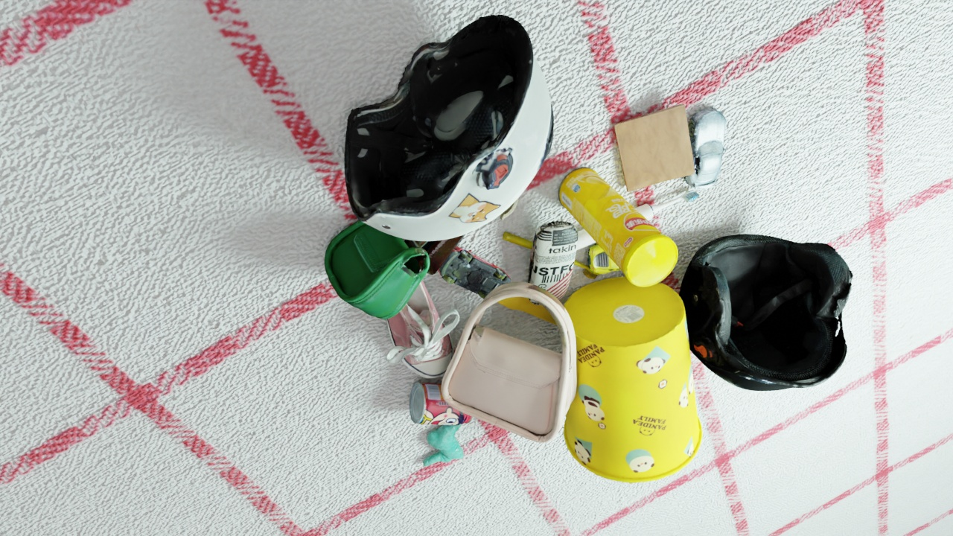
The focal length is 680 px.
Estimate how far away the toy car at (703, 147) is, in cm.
100.8
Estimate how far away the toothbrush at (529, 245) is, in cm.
104.1
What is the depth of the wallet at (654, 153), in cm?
97.5
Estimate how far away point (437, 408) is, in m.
1.07
